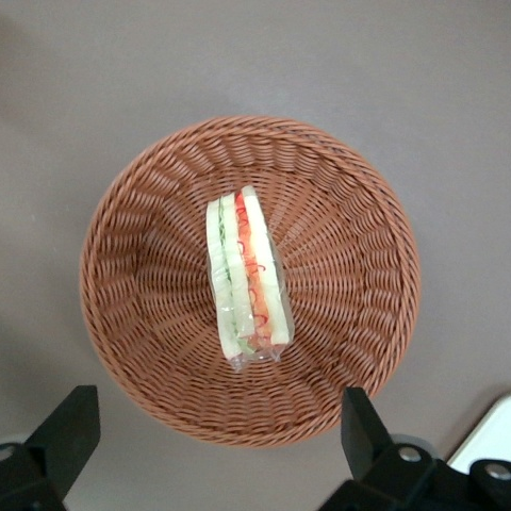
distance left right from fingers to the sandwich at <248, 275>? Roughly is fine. It's 1 cm right.
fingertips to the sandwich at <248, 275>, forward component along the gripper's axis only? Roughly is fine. 15 cm along the approach axis.
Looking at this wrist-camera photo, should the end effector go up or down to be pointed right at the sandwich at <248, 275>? Go up to aim at the sandwich at <248, 275>.
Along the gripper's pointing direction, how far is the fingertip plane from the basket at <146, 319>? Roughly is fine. That'd be 24 cm.
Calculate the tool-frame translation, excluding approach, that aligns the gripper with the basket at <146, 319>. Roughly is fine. It's 9 cm left and 5 cm down in the gripper's frame.
